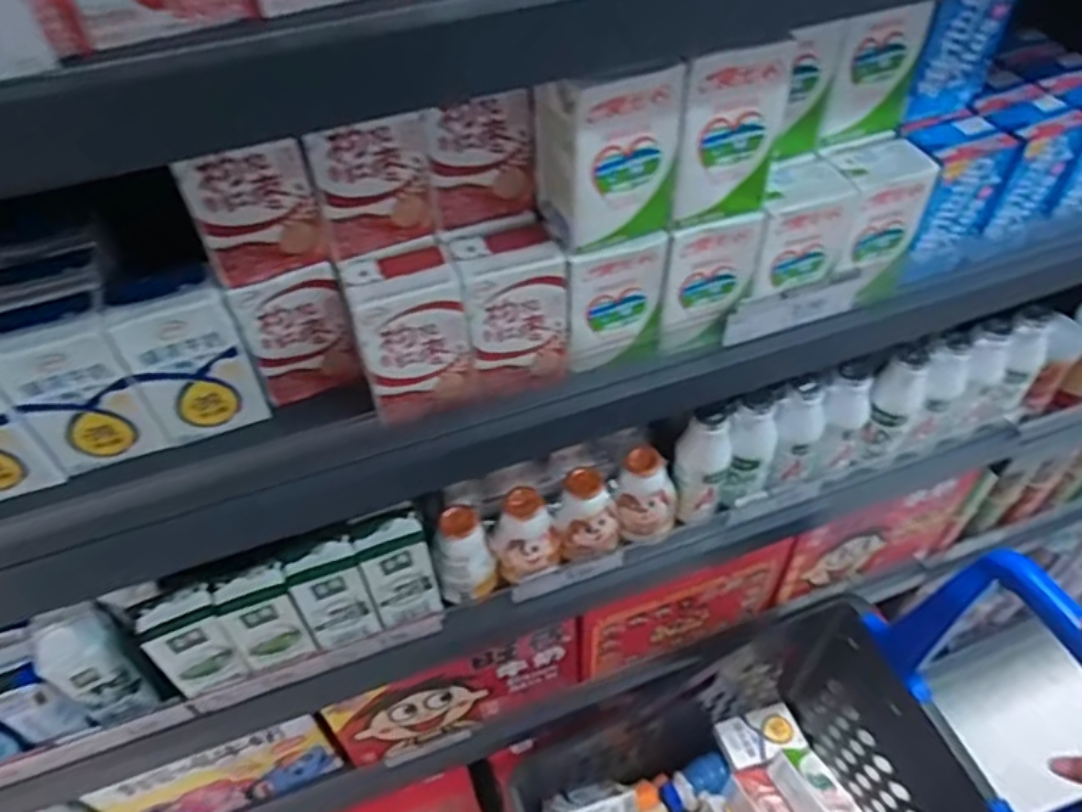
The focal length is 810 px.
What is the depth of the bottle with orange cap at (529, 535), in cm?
71.6
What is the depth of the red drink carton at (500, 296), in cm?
52.5
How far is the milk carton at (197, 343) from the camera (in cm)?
50.4
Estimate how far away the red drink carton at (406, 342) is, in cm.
51.1
